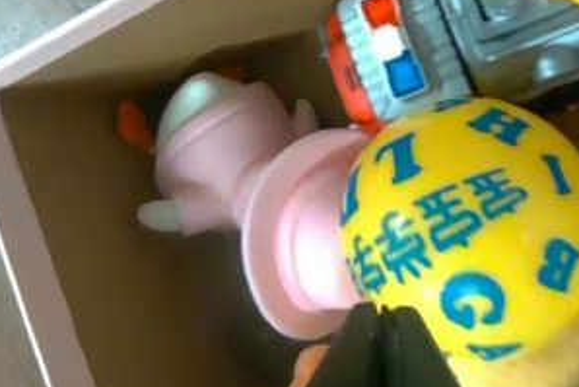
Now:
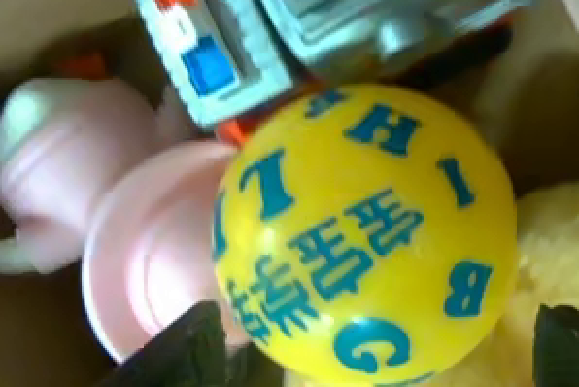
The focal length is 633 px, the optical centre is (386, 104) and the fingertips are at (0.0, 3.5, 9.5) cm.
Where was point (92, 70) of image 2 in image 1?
[236, 76]
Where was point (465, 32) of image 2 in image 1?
out of view
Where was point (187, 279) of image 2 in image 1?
[333, 238]
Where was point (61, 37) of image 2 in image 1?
[214, 50]
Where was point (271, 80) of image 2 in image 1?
[449, 89]
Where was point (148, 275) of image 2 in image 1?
[295, 235]
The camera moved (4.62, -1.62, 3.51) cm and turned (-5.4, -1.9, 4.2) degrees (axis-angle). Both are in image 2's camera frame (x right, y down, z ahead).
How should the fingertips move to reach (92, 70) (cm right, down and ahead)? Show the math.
In image 1: (236, 76)
Lens distortion: small
Without the rotation = (236, 76) rotated by (5.4, 1.9, -4.2) degrees = (253, 27)
Disparity in x = 253 − 92 = 161 px
Pixels from centre = 253 − 386 = -133 px
Depth = (focal length × move right − pixels from centre × move ahead) ÷ disparity = (633 × 4.62 − (-133) × 3.51) ÷ 161 = (2924.46 − (-466.83)) ÷ 161 = 3391.29 ÷ 161 = 21.1 cm
Right of the camera = (x − centre x) × depth ÷ focal length = (92 − 386) × 21.1 ÷ 633 = -9.8 cm
Down from the camera = (y − centre y) × depth ÷ focal length = (70 − 104) × 21.1 ÷ 633 = -1.1 cm
From the fingertips = (right, down, depth) − fingertips = (-9.8, -1.1, 21.1) − (0.0, 3.5, 9.5) = (-9.8, -4.6, 11.6) cm
Is that point where the fingertips would close? no
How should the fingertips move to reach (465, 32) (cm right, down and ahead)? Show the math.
In image 1: out of view, so can't triangulate
Depth by eye ≈ 12.6 cm
Right of the camera = (x − centre x) × depth ÷ focal length = (465 − 386) × 12.6 ÷ 633 = 1.6 cm
Down from the camera = (y − centre y) × depth ÷ focal length = (32 − 104) × 12.6 ÷ 633 = -1.4 cm
From the fingertips = (right, down, depth) − fingertips = (1.6, -1.4, 12.6) − (0.0, 3.5, 9.5) = (1.6, -4.9, 3.1) cm
Is that point where the fingertips would close? no
